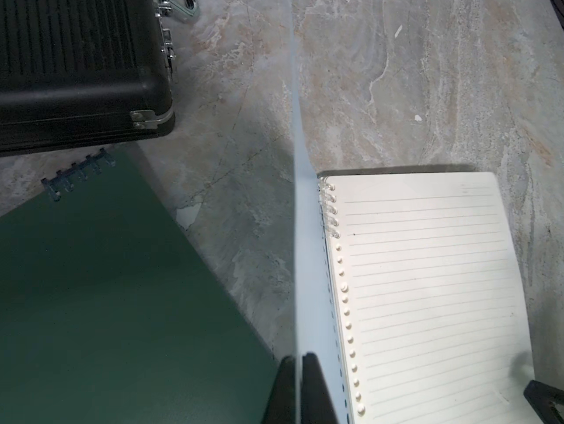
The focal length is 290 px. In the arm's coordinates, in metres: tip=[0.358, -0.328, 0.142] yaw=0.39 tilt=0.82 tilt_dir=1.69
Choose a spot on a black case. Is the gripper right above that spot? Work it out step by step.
Black case: pixel (26, 58)
Spot straight below the gripper: (251, 326)
Error right in the picture: about -0.138 m
Error up in the picture: about 0.136 m
Picture right, in the arm's axes = (cos(yaw), sin(yaw)) = (cos(0.39), sin(0.39)) = (0.925, 0.380)
Picture up, in the arm's axes = (-sin(yaw), cos(yaw)) = (-0.380, 0.925)
Move = error right * picture right + error up * picture up = -0.138 * (0.925, 0.380) + 0.136 * (-0.380, 0.925) = (-0.179, 0.073) m
Goal = tip + move = (0.358, -0.328) + (-0.179, 0.073) = (0.179, -0.255) m
Distance to move = sqrt((-0.179)^2 + 0.073^2) = 0.193 m
Lined up (within 0.02 m)? 0.193 >= 0.02, so no
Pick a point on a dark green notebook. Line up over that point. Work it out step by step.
Dark green notebook: pixel (70, 337)
Spot straight below the gripper: (251, 326)
Error right in the picture: about -0.111 m
Error up in the picture: about -0.003 m
Picture right, in the arm's axes = (cos(yaw), sin(yaw)) = (cos(0.39), sin(0.39)) = (0.925, 0.380)
Picture up, in the arm's axes = (-sin(yaw), cos(yaw)) = (-0.380, 0.925)
Move = error right * picture right + error up * picture up = -0.111 * (0.925, 0.380) + (-0.003) * (-0.380, 0.925) = (-0.102, -0.045) m
Goal = tip + move = (0.358, -0.328) + (-0.102, -0.045) = (0.256, -0.373) m
Distance to move = sqrt((-0.102)^2 + (-0.045)^2) = 0.111 m
Already lined up (within 0.02 m)? 0.111 >= 0.02, so no
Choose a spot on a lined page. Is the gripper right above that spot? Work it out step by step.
Lined page: pixel (425, 275)
Spot straight below the gripper: (251, 326)
Error right in the picture: about 0.152 m
Error up in the picture: about 0.036 m
Picture right, in the arm's axes = (cos(yaw), sin(yaw)) = (cos(0.39), sin(0.39)) = (0.925, 0.380)
Picture up, in the arm's axes = (-sin(yaw), cos(yaw)) = (-0.380, 0.925)
Move = error right * picture right + error up * picture up = 0.152 * (0.925, 0.380) + 0.036 * (-0.380, 0.925) = (0.127, 0.091) m
Goal = tip + move = (0.358, -0.328) + (0.127, 0.091) = (0.485, -0.237) m
Distance to move = sqrt(0.127^2 + 0.091^2) = 0.156 m
Lined up (within 0.02 m)? 0.156 >= 0.02, so no
